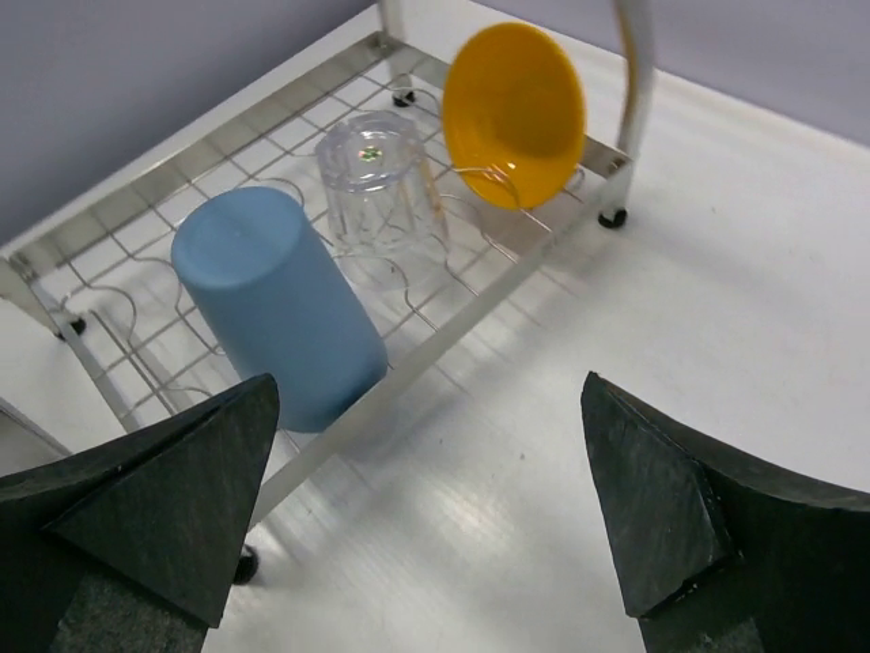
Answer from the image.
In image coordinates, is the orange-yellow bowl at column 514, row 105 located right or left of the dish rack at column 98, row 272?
right
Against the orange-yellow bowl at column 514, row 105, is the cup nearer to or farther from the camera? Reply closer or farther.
closer
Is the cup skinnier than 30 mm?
nope
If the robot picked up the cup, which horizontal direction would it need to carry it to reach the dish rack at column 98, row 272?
left
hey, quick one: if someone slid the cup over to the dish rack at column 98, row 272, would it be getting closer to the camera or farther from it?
farther
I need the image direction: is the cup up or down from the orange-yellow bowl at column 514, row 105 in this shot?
down
